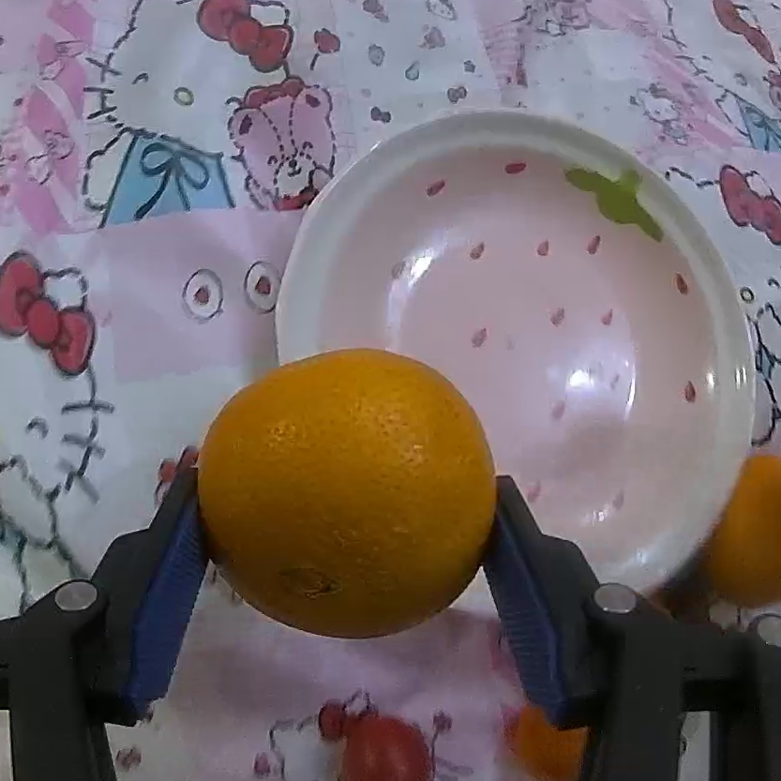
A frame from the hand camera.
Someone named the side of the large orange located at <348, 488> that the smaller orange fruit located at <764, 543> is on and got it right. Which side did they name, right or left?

Right.

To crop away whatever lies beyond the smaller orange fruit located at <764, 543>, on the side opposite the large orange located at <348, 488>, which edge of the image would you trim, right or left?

Right.

